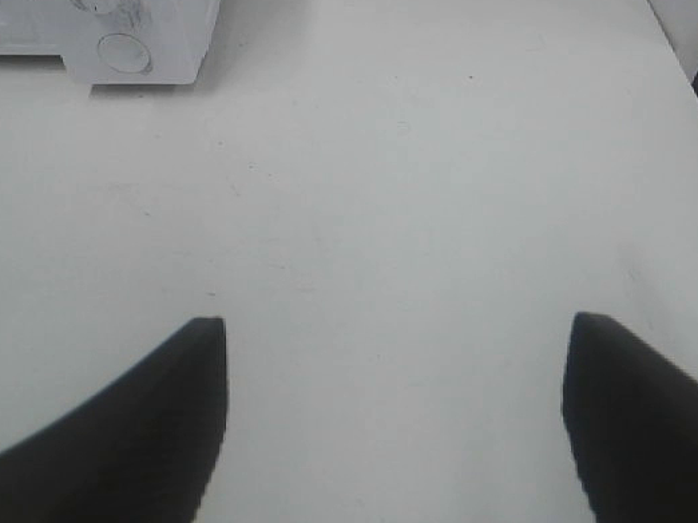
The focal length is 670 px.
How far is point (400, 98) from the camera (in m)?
0.533
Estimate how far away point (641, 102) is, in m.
0.538
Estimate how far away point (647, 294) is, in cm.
41.5
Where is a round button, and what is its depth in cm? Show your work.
Location: (122, 54)
Opposite edges: (98, 53), (149, 53)
Apparent size = 149 - 98 = 51 px
True size ≈ 3.6 cm
Depth = focal length * true size / apparent size = 670 * 3.6 / 51 = 47.3 cm
